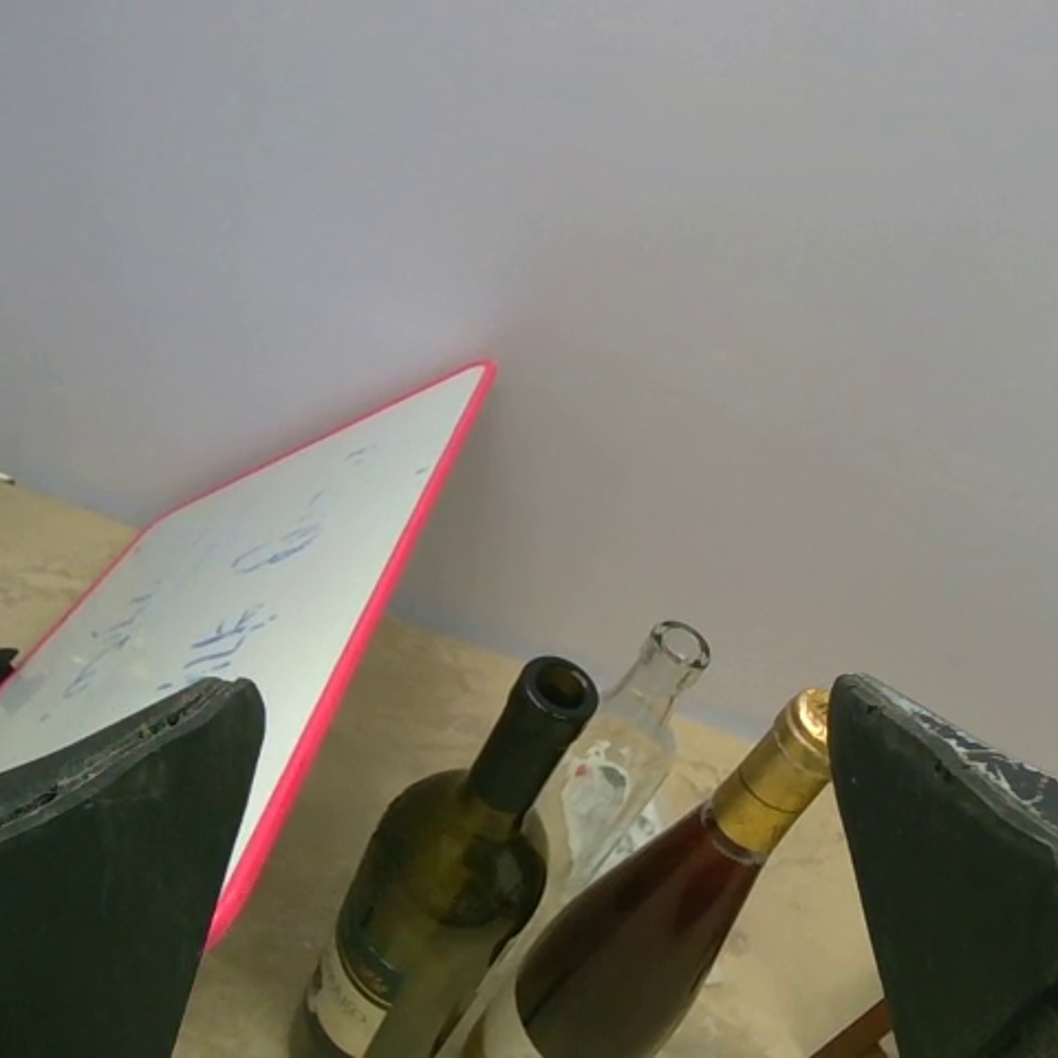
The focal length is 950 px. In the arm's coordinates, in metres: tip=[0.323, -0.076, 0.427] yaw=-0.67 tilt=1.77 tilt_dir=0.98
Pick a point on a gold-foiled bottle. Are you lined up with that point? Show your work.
Gold-foiled bottle: pixel (618, 964)
Going straight down, the gripper lands: below the picture
Offset right in the picture ≈ 0.119 m
Offset up in the picture ≈ 0.108 m
Picture right, in the arm's axes = (cos(yaw), sin(yaw)) = (cos(-0.67), sin(-0.67)) = (0.784, -0.621)
Picture up, in the arm's axes = (-sin(yaw), cos(yaw)) = (0.621, 0.784)
Move = offset right × picture right + offset up × picture up = 0.119 × (0.784, -0.621) + 0.108 × (0.621, 0.784) = (0.160, 0.011) m
New position = tip + move = (0.323, -0.076) + (0.160, 0.011) = (0.483, -0.065) m
Length of the move = √(0.160² + 0.011²) = 0.160 m
Lined up (within 0.02 m)? 0.160 ≥ 0.02, so no
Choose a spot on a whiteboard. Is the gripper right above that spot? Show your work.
Whiteboard: pixel (247, 589)
Going straight down, the gripper lands: below the picture
Offset right in the picture ≈ -0.076 m
Offset up in the picture ≈ 0.251 m
Picture right, in the arm's axes = (cos(yaw), sin(yaw)) = (cos(-0.67), sin(-0.67)) = (0.784, -0.621)
Picture up, in the arm's axes = (-sin(yaw), cos(yaw)) = (0.621, 0.784)
Move = offset right × picture right + offset up × picture up = -0.076 × (0.784, -0.621) + 0.251 × (0.621, 0.784) = (0.096, 0.244) m
New position = tip + move = (0.323, -0.076) + (0.096, 0.244) = (0.419, 0.168) m
Length of the move = √(0.096² + 0.244²) = 0.262 m
Lined up (within 0.02 m)? 0.262 ≥ 0.02, so no
